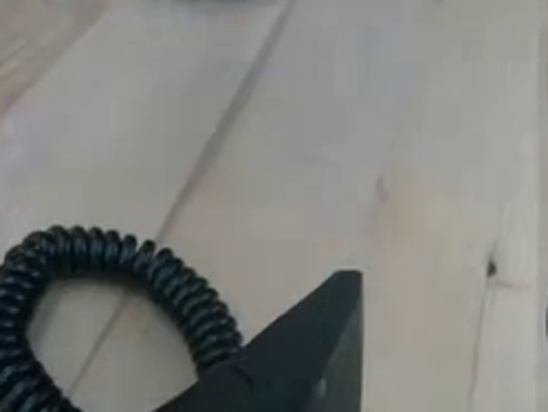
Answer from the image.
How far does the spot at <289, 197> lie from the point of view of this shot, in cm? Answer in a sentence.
Along the camera's viewing axis, the spot at <289, 197> is 18 centimeters out.
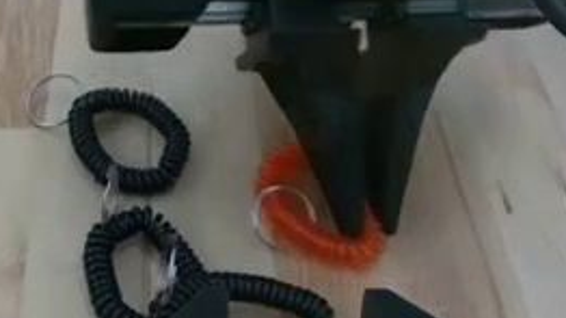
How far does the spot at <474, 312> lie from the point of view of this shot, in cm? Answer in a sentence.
Along the camera's viewing axis, the spot at <474, 312> is 24 centimeters out.
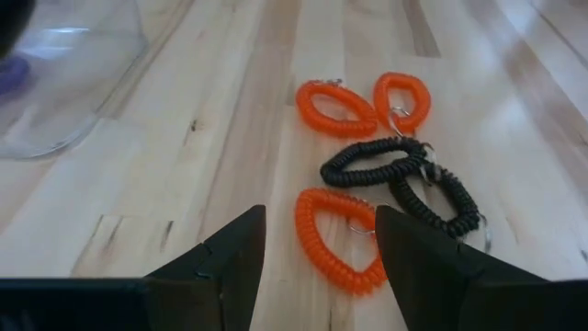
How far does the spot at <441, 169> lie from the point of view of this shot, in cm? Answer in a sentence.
Along the camera's viewing axis, the spot at <441, 169> is 18 centimeters out.
